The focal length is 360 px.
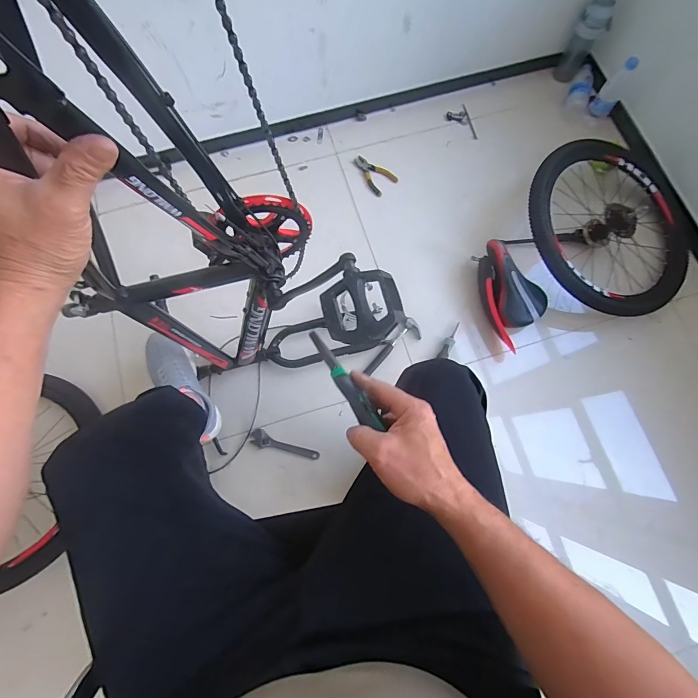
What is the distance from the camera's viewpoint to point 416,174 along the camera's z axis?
121.6 centimetres

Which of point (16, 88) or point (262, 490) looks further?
point (262, 490)

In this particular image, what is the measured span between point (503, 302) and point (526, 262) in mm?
300

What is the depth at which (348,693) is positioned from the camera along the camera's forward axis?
0.278 meters

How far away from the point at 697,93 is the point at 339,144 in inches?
39.28

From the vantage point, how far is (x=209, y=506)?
47.6 centimetres

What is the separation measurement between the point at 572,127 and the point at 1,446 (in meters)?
1.575

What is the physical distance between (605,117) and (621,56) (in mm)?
154

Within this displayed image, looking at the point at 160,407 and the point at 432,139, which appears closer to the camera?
the point at 160,407

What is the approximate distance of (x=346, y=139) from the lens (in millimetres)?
1224

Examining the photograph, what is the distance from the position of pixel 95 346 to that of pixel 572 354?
249.7cm

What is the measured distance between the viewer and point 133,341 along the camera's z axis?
1.100 m

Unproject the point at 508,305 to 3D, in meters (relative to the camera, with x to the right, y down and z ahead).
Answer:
(0.437, -0.119, 0.996)

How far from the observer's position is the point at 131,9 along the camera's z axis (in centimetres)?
77.7

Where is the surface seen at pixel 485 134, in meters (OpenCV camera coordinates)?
(0.462, -0.727, 1.232)

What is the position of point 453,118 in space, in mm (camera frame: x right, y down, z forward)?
(353, -779, 1233)

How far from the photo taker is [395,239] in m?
1.148

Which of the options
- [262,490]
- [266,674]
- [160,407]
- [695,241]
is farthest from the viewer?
[695,241]

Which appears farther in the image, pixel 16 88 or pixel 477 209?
pixel 477 209

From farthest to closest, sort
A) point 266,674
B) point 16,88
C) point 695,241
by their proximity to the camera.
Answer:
point 695,241 → point 266,674 → point 16,88

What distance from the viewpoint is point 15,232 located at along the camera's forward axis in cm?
25.8

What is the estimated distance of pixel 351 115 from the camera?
1228 mm

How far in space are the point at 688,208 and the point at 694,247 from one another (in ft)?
0.371
